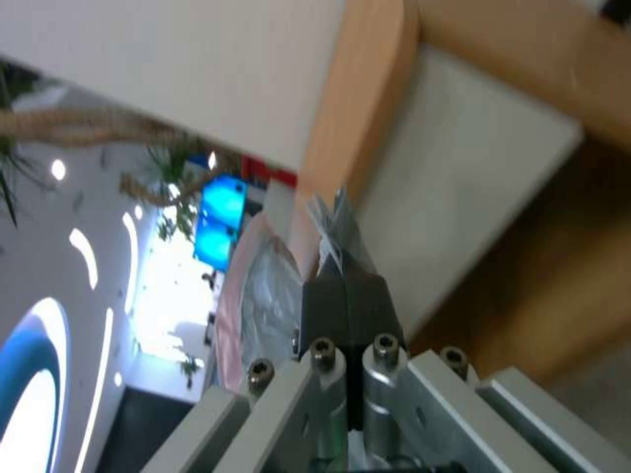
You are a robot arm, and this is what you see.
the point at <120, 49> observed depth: 60 cm.
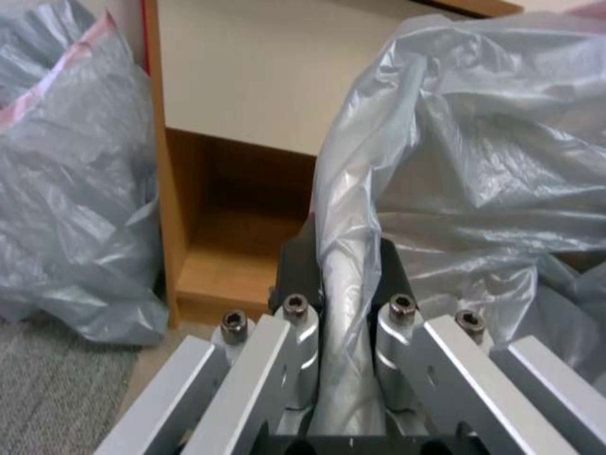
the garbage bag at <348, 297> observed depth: 10 cm.
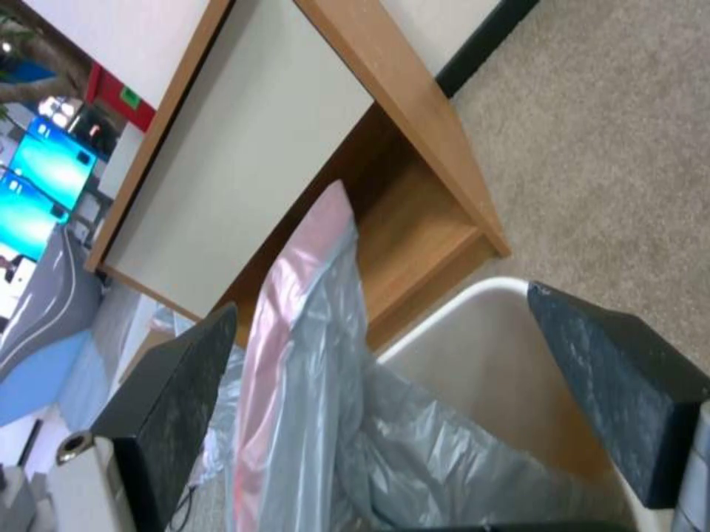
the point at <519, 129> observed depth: 61 cm.
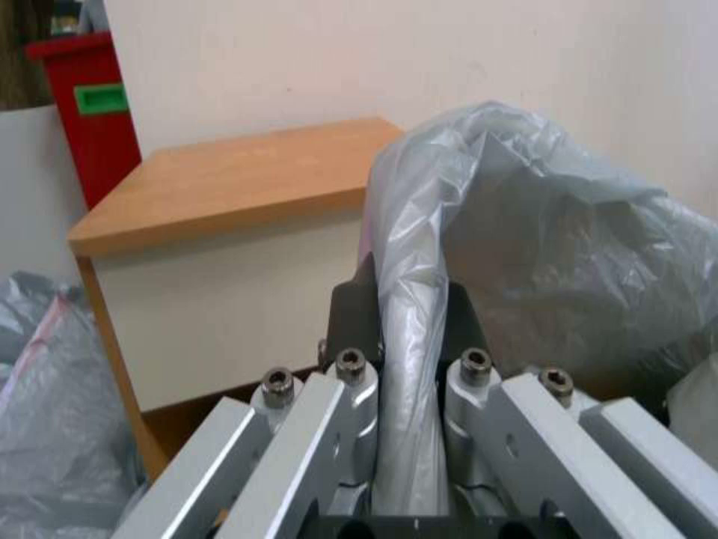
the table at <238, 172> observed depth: 45 cm.
